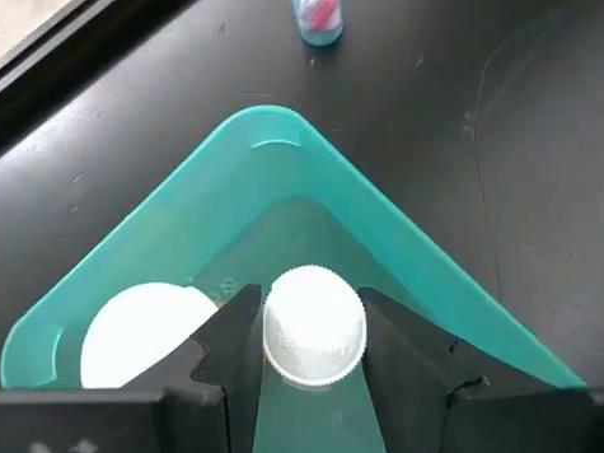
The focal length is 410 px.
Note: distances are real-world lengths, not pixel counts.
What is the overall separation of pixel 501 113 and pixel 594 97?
35mm

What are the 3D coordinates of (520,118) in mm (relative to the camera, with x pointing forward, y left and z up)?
(176, -90, 44)

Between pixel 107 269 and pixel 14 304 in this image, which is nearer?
pixel 107 269

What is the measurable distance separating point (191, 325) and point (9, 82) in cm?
18.7

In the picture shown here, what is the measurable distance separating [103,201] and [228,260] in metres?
0.073

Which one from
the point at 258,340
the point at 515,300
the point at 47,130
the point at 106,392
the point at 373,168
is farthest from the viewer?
the point at 47,130

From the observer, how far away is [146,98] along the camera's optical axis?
0.207 metres

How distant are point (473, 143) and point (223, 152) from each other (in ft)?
0.354

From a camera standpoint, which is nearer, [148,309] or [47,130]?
[148,309]

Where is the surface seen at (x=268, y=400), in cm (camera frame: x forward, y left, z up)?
(16.8, 1.4, -7.2)

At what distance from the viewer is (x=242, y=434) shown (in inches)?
2.96

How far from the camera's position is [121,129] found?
0.675ft

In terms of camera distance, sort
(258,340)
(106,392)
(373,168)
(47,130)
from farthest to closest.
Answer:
(47,130) > (373,168) > (258,340) > (106,392)

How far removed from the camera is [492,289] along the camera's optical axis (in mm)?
163

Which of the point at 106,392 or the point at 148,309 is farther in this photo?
the point at 148,309

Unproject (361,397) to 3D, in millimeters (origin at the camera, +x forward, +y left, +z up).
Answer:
(163, -23, -68)

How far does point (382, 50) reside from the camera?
193 millimetres

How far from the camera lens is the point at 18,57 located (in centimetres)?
20.8

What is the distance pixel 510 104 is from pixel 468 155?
2.8 cm

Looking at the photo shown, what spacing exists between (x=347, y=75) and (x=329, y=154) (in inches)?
3.51

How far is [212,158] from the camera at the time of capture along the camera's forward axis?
0.424 feet

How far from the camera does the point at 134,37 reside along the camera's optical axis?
217mm

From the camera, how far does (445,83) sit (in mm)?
185
